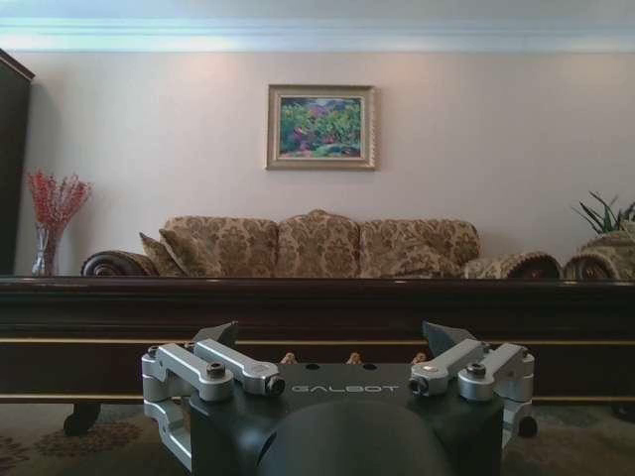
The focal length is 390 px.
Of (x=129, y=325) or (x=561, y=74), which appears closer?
(x=129, y=325)

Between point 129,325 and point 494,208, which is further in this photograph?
point 494,208

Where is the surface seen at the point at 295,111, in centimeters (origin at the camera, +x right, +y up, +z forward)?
(-12.3, 96.5, 288.6)

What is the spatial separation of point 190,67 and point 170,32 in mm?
337

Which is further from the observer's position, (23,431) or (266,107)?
(266,107)

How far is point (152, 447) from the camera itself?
1.198m

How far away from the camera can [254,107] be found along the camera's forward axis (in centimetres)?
290.3

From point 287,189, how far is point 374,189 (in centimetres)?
63.3

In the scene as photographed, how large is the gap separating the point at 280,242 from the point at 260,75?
1352mm

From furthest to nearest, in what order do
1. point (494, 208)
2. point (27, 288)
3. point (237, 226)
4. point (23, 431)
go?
point (494, 208)
point (237, 226)
point (23, 431)
point (27, 288)

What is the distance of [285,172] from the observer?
111.76 inches

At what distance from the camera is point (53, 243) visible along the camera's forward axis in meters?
2.621

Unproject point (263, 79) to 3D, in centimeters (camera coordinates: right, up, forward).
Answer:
(-36.5, 122.4, 293.2)

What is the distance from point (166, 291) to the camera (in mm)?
625

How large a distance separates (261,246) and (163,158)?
108.5cm

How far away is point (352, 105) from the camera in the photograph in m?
2.886

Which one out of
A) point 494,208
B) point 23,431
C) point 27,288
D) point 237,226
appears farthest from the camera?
point 494,208

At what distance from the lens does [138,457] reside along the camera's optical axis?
1.126m

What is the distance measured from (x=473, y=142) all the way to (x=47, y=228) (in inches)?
121.04

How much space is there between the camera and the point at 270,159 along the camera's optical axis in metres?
2.845

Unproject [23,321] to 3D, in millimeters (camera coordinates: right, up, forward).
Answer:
(-484, -136, 646)

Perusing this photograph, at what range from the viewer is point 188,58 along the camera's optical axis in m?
2.957

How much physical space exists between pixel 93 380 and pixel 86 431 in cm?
89.1
